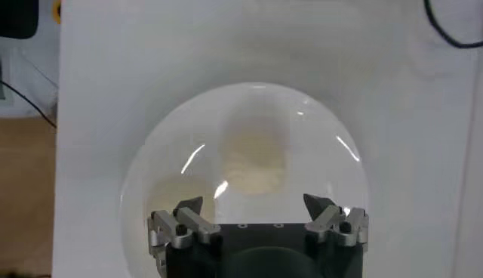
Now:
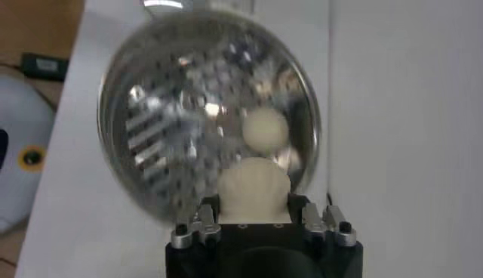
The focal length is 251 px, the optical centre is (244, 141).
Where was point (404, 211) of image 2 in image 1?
out of view
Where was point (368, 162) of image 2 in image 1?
out of view
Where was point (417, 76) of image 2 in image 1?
out of view
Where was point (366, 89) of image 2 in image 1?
out of view
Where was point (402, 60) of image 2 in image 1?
out of view
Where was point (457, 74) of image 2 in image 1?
out of view
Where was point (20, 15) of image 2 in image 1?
out of view
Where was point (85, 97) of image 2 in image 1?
out of view
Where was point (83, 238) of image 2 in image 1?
[145, 16]
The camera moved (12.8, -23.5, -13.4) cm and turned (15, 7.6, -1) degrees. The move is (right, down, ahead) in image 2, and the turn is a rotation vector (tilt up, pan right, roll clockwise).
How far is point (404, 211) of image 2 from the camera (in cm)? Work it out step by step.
Same point in image 1: out of view, so can't triangulate
Estimated depth ≈ 46.0 cm
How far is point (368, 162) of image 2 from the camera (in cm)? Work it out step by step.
Same point in image 1: out of view, so can't triangulate
Estimated depth ≈ 54.7 cm
